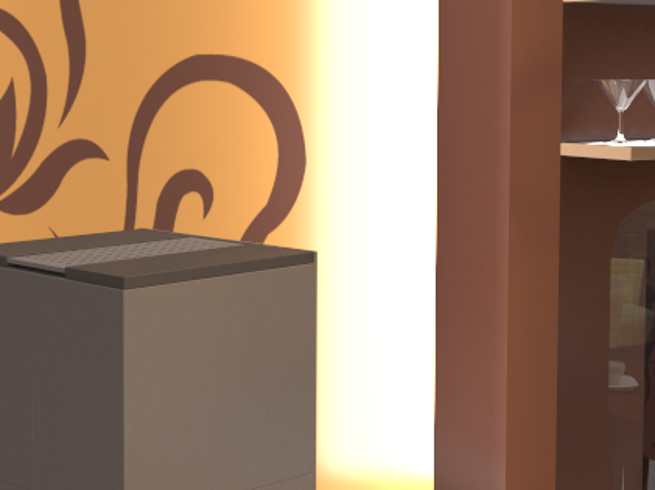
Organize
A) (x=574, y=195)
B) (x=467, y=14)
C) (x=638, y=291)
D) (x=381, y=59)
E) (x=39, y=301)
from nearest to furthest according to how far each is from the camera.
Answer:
1. (x=638, y=291)
2. (x=39, y=301)
3. (x=574, y=195)
4. (x=381, y=59)
5. (x=467, y=14)

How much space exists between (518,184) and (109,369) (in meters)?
2.91

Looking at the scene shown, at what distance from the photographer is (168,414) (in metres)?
1.25

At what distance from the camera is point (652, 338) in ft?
3.81

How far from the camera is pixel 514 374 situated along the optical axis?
410 cm

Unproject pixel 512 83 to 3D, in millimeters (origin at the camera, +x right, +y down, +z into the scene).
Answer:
(530, -467, 4004)

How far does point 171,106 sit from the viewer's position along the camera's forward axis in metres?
3.87

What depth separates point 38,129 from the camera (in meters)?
3.57

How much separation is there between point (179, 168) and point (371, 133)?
78 cm

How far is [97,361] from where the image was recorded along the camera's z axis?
1229 millimetres

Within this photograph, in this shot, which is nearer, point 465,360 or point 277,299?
point 277,299

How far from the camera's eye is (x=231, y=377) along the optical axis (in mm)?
1302

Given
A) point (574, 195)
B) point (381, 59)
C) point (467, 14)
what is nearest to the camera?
point (574, 195)

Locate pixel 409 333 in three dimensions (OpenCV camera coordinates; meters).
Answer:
(0.27, 0.29, 4.66)

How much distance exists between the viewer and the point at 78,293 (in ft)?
4.06

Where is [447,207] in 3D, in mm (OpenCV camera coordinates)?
(443, -142, 5202)

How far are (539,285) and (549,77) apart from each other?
23.2 inches

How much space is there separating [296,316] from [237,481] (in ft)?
0.55

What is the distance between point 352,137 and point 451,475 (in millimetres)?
1563

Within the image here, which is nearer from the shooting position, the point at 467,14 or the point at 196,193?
the point at 196,193

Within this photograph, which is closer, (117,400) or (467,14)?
(117,400)

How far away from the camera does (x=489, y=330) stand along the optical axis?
512cm

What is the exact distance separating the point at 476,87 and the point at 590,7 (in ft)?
3.89
